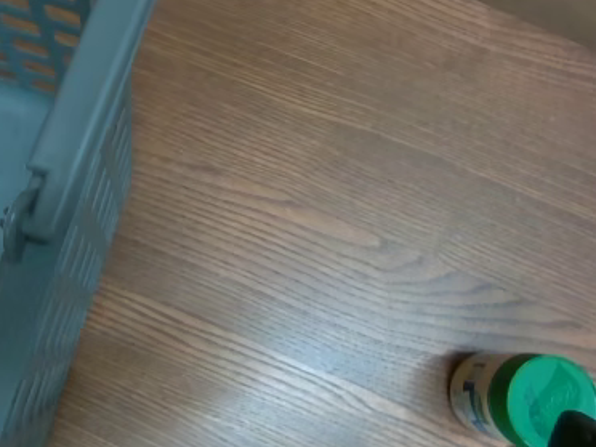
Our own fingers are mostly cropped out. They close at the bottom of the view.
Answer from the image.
**Which way is the green-lidded jar from the gripper, left or right? Tell me briefly.**
Right, as far as I can tell.

**From the fingertips, how far forward (along the gripper axis) is the green-lidded jar? (in m) Tell me briefly.**
Roughly 0.158 m.

